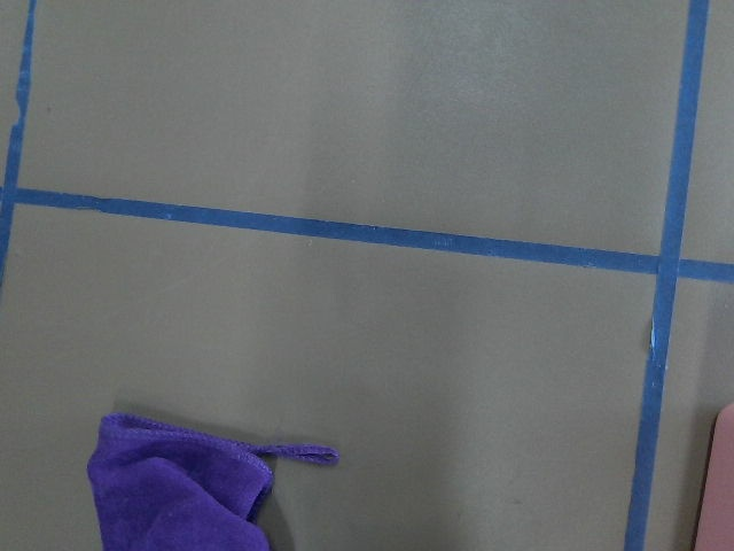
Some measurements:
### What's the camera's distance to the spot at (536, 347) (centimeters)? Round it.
I'd say 29 centimetres.

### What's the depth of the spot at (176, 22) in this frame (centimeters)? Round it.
33 centimetres or so.

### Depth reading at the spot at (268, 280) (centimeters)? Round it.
Its depth is about 32 centimetres.

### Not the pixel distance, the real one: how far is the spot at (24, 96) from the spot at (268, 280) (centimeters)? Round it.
It comes to 21 centimetres.

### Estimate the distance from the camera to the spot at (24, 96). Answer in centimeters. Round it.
Its depth is about 34 centimetres.

